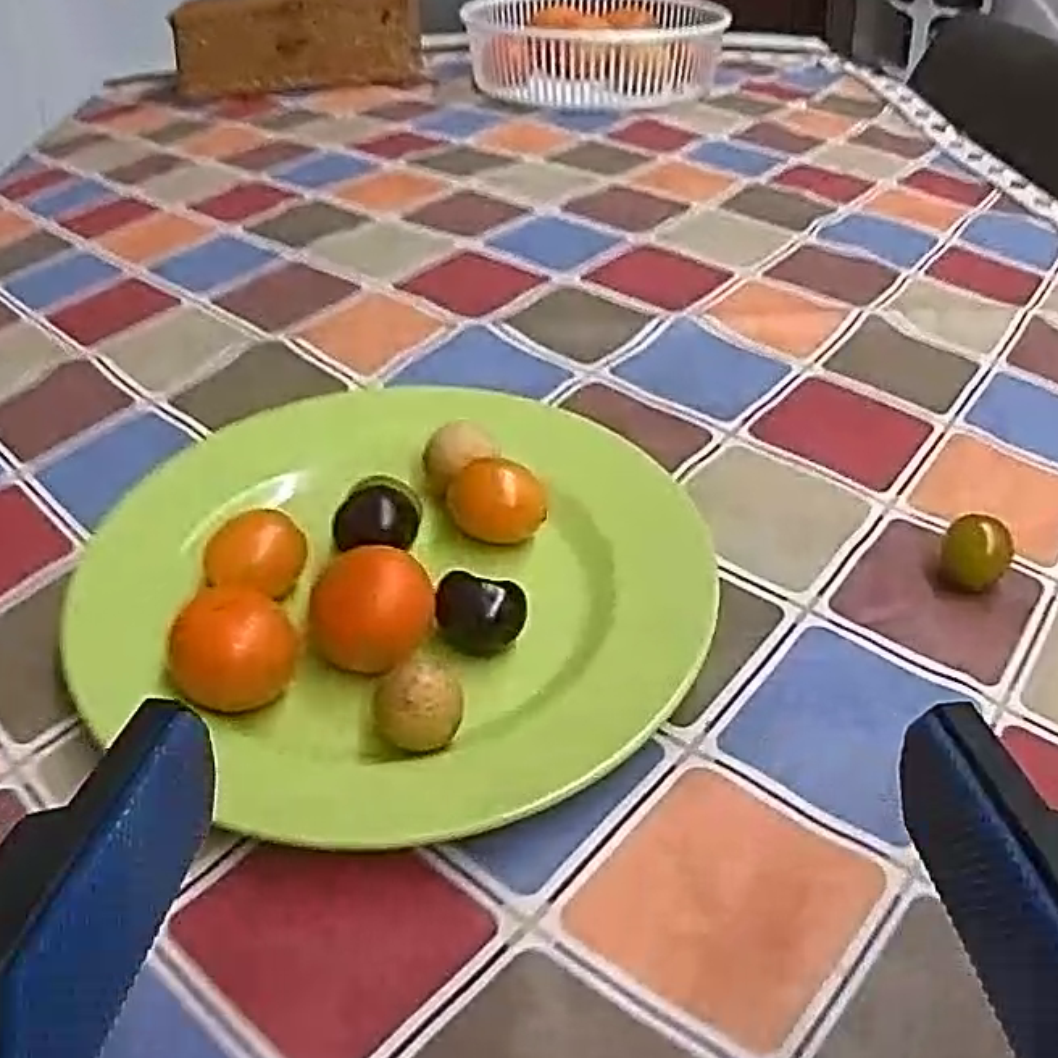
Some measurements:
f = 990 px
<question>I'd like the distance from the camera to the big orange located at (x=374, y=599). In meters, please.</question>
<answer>0.291 meters</answer>
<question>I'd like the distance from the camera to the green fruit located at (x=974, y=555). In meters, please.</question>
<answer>0.334 meters</answer>
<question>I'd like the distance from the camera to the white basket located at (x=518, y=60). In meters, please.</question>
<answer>0.834 meters</answer>
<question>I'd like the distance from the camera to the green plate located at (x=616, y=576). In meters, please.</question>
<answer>0.333 meters</answer>
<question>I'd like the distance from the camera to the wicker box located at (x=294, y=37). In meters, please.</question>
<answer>0.906 meters</answer>
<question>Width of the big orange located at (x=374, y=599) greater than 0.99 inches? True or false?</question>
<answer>true</answer>
